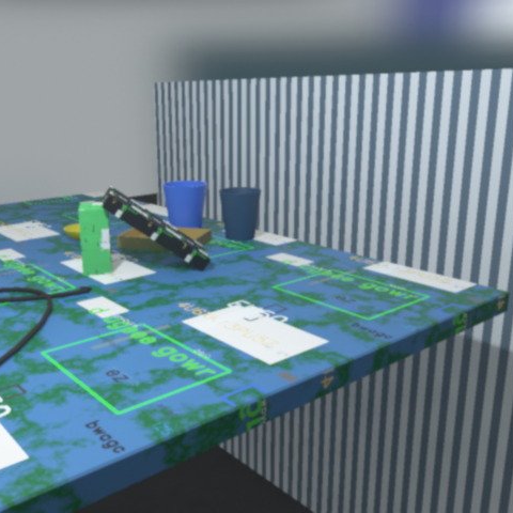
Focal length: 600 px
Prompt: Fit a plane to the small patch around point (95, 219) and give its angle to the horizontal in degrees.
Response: roughly 90 deg

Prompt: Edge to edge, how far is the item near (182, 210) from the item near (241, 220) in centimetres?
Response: roughly 3.5 cm

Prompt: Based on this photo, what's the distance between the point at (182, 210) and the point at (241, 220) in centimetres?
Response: roughly 12.0 cm

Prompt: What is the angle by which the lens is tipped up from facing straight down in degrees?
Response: roughly 75 deg

